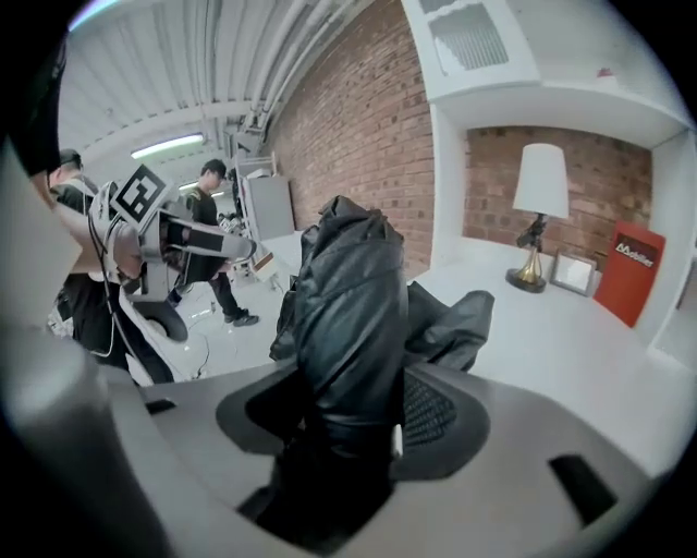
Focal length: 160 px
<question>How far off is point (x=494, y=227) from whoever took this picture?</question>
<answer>0.522 metres</answer>
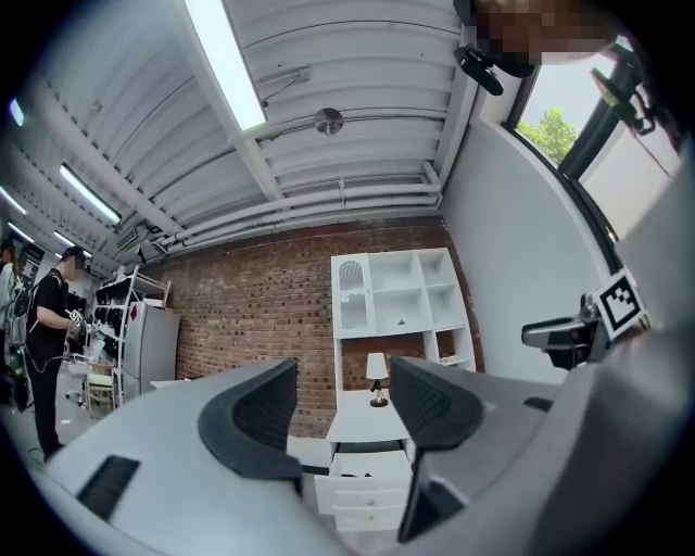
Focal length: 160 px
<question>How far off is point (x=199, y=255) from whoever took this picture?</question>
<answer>1.973 metres</answer>
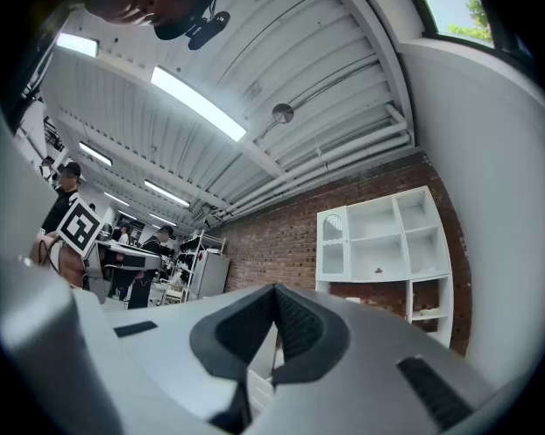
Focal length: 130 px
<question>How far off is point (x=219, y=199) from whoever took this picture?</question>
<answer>3.279 metres</answer>
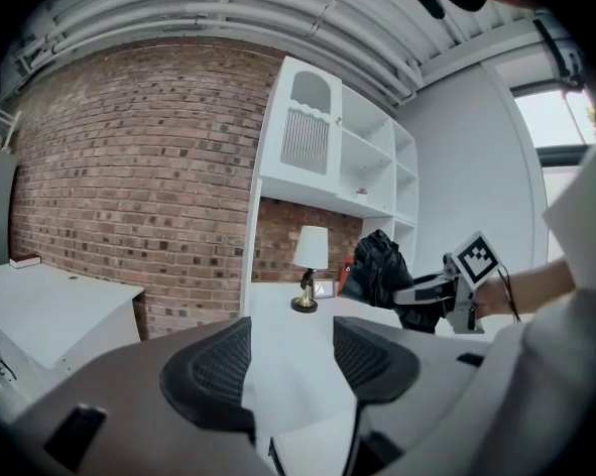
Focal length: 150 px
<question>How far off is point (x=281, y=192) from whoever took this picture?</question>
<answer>0.613 metres</answer>
